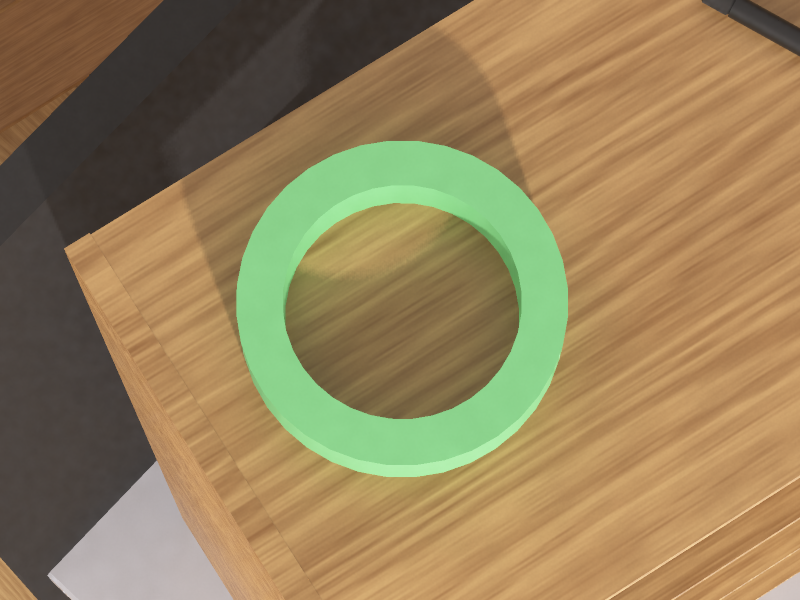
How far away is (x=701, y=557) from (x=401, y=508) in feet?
0.756

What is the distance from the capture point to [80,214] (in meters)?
1.190

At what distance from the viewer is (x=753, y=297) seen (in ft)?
3.518

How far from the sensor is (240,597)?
1519 millimetres

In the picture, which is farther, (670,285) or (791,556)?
(791,556)

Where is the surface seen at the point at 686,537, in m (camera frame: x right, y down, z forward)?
(0.092, 0.076, 1.056)

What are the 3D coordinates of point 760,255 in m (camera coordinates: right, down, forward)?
(0.117, -0.014, 1.075)

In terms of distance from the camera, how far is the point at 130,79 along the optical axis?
1146 mm

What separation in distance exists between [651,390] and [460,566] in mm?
84

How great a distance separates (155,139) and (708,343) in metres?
0.240

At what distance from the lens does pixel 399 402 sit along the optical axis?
3.494 ft

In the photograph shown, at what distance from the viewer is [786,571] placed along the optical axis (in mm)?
1656

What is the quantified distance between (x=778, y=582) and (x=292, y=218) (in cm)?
66.4

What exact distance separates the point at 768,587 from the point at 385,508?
0.631m

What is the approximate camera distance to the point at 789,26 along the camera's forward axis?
108.3cm

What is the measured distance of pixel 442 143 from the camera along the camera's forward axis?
1083mm

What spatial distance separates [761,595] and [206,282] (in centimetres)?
64.8

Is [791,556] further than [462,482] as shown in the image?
Yes

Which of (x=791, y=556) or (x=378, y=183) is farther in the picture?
(x=791, y=556)

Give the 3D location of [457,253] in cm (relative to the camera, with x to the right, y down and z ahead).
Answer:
(1.9, -1.5, 107.5)

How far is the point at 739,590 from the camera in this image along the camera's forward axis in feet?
5.426
